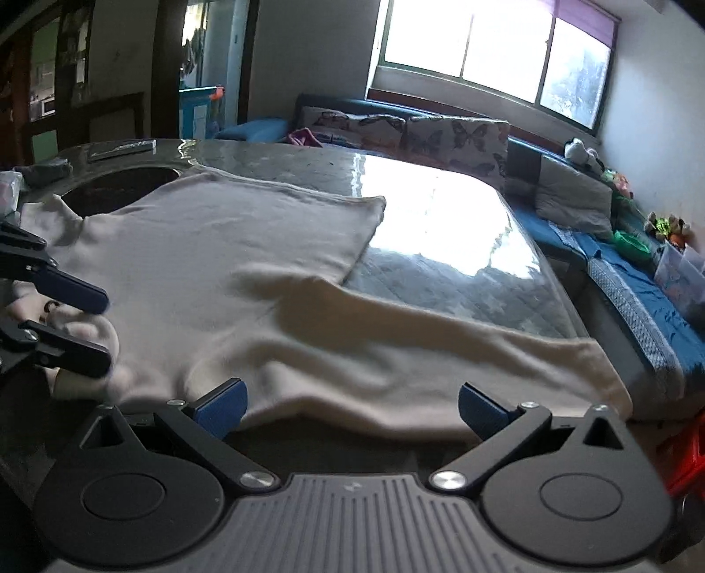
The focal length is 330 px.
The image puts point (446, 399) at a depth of 17.6 cm.
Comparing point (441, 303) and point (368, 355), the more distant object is point (441, 303).
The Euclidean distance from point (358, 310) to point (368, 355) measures 3.0 cm.
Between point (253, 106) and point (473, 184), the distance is 189.6 cm.
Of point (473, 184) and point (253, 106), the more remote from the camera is point (253, 106).
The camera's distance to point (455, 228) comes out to 38.6 cm.
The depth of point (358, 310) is 21.0 cm.
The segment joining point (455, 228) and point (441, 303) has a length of 16.7 cm.
